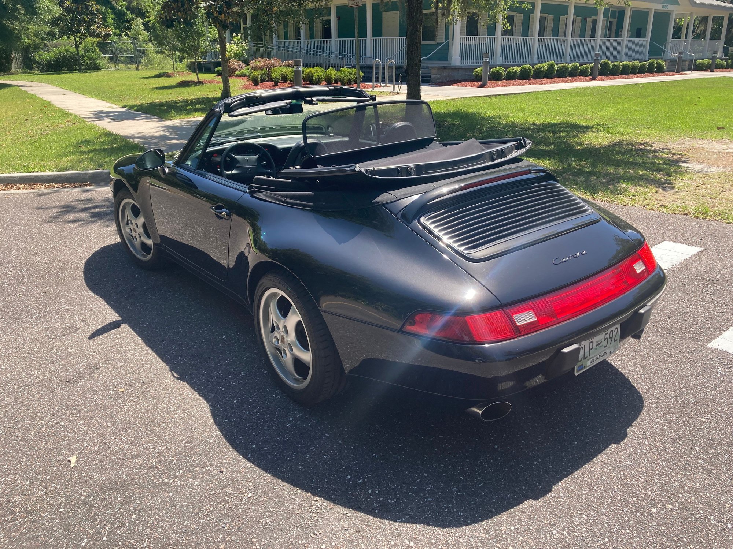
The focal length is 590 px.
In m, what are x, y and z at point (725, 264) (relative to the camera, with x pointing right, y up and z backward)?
(3.05, 0.08, -5.01)

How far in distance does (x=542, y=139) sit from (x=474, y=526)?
986cm

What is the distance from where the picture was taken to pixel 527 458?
8.95ft

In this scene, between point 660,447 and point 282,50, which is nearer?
point 660,447

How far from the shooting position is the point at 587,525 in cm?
233

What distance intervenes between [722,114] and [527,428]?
15.1 meters

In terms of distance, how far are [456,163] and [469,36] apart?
1080 inches

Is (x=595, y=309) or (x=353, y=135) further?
(x=353, y=135)

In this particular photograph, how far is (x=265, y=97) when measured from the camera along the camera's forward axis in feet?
13.0

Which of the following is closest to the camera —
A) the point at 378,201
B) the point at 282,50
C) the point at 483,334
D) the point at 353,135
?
the point at 483,334

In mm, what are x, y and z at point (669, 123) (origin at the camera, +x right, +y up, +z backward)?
(6784, 3382, -13211)

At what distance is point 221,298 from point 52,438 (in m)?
1.79

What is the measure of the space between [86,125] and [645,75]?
1140 inches

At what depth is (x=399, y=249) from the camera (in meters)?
2.69

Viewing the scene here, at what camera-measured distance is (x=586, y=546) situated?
2229 millimetres

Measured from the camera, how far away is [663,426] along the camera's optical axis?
2928mm

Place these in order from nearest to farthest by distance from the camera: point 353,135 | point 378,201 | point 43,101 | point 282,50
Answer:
point 378,201
point 353,135
point 43,101
point 282,50

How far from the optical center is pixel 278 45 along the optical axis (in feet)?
117

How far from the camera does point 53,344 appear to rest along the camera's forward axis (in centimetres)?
396

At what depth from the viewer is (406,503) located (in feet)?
8.13

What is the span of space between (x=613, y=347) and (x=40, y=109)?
18651mm

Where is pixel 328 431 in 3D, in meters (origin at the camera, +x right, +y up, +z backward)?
(-0.19, -0.79, -2.97)

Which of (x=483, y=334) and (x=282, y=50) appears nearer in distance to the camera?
(x=483, y=334)
